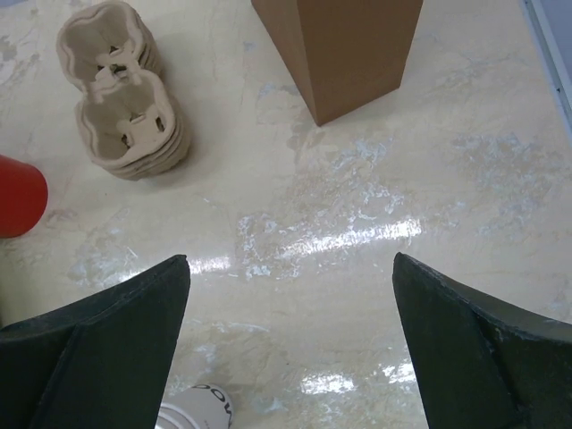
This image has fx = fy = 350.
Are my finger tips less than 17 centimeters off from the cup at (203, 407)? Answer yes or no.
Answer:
no
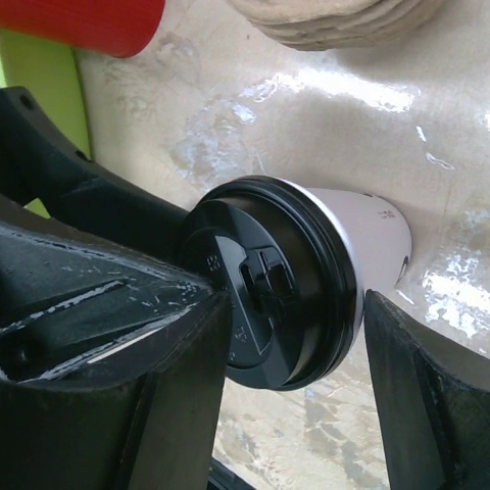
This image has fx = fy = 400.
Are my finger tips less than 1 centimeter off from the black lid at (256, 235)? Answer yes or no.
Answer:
no
